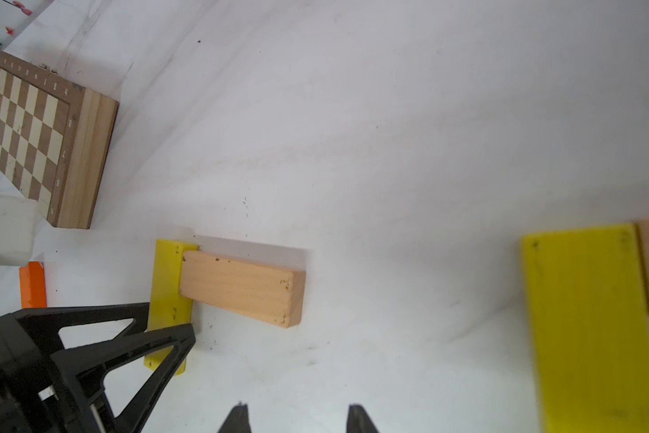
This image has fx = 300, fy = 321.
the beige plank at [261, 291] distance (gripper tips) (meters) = 0.080
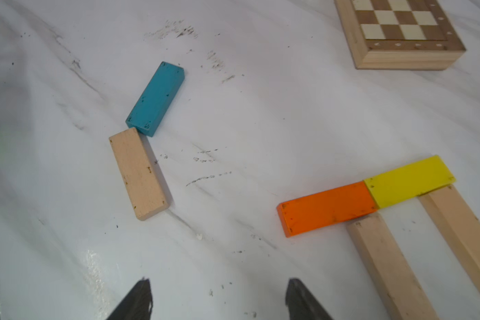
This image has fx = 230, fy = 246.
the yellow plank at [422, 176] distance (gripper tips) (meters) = 0.255
